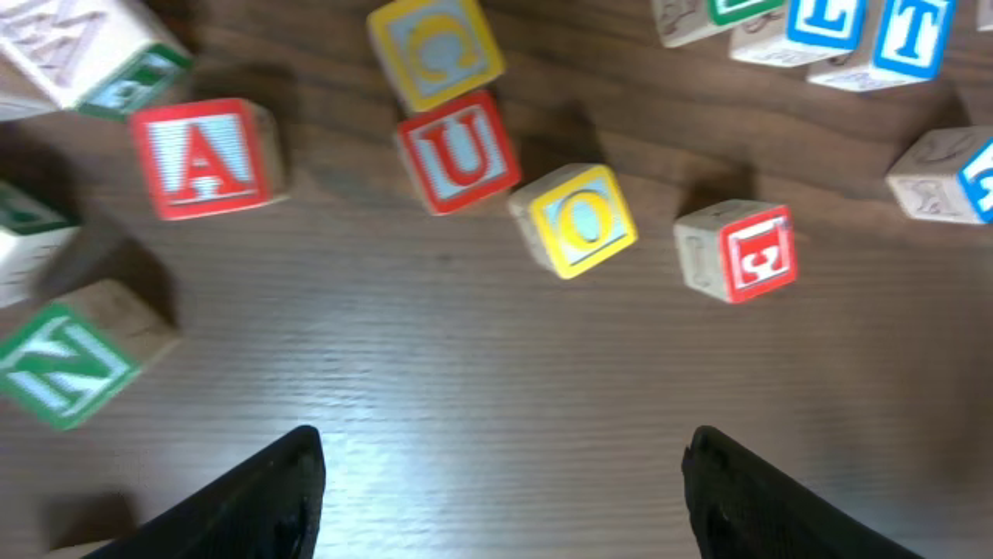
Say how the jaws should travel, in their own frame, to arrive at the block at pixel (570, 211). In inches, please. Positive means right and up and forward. 1, 1, 3
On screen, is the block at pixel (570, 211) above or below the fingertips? above
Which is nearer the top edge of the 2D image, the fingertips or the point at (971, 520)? the fingertips
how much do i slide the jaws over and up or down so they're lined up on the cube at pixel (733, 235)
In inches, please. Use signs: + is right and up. 3, 0
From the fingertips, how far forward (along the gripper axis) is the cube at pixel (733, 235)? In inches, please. 4
